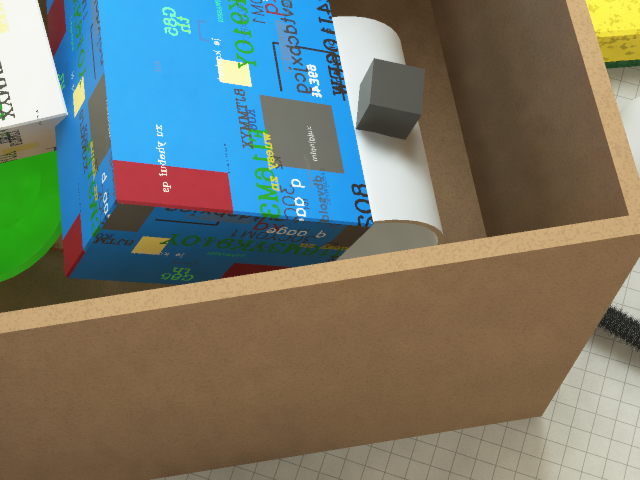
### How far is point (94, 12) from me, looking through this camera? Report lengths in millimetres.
It's about 388 mm away.

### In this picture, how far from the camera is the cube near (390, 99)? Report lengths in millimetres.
The depth is 512 mm.

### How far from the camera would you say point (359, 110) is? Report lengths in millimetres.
Around 529 mm.

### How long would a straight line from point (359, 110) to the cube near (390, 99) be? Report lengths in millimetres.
Roughly 22 mm in a straight line.

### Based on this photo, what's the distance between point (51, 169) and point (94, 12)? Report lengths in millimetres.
I'd say 165 mm.

